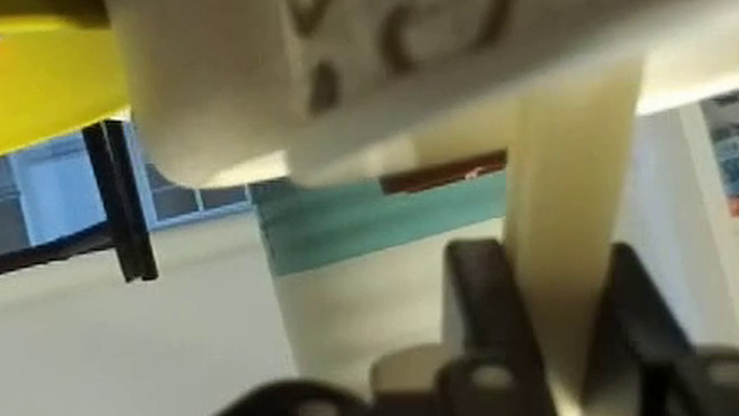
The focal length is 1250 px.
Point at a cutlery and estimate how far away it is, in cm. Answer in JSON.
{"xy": [574, 166], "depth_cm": 14.4}
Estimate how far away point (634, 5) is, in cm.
8.6
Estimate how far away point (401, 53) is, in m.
0.098
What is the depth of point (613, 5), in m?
0.087
